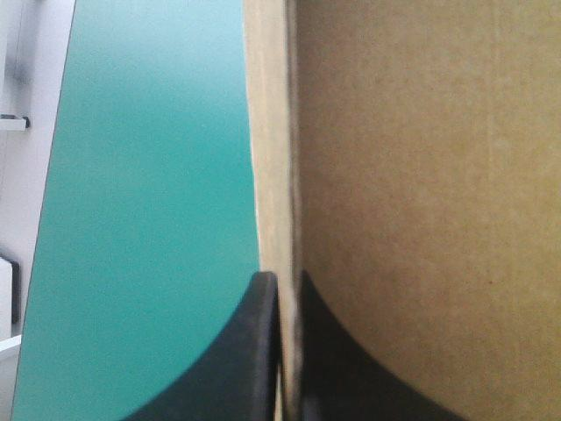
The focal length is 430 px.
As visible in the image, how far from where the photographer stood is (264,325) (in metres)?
0.088

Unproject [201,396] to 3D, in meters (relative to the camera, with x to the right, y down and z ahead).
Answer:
(-0.011, 0.031, 0.065)

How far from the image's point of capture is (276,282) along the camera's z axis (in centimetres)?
10.8

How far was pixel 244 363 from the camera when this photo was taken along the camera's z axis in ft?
0.244

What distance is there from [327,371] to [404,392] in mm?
12

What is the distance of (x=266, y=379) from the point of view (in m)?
0.072

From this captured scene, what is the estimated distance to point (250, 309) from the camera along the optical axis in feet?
0.308

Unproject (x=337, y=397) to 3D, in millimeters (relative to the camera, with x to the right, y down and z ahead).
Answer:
(9, 30, 63)

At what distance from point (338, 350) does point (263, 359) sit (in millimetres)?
14

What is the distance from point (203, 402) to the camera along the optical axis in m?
0.063

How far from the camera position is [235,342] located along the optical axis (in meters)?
0.082

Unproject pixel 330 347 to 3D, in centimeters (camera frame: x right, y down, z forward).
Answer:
(1.0, 2.9, 7.9)

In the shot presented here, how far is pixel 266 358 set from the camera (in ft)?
0.259

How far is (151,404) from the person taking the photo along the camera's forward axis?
63 millimetres
